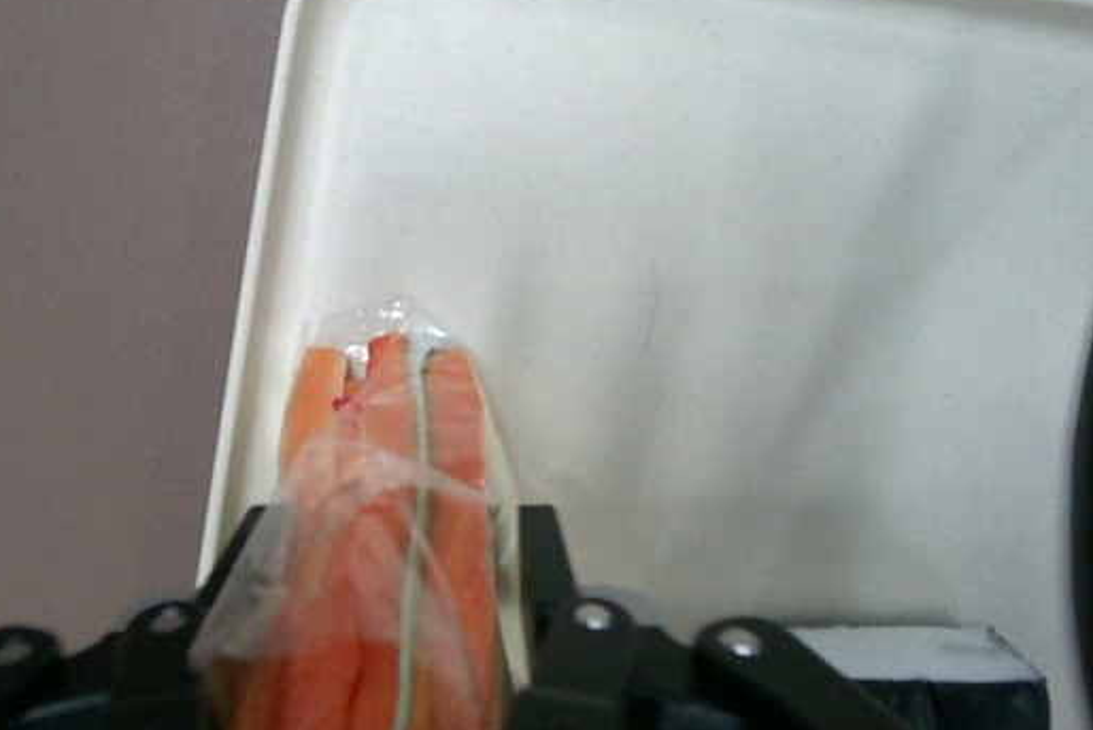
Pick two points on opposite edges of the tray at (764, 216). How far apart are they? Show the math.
True size ≈ 19.1 cm
Opposite edges: (250, 243), (1079, 378)
Apparent size = √((1079 − 250)² + (378 − 243)²) = 840 px
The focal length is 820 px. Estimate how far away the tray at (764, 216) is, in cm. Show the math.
Depth = focal length × true size / apparent size = 820 × 19.1 / 840 = 18.6 cm
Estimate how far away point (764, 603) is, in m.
0.191
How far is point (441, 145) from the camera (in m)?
0.189
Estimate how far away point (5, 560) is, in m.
0.204
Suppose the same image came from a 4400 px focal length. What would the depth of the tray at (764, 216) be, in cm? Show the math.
Depth = focal length × true size / apparent size = 4400 × 19.1 / 840 = 100.0 cm
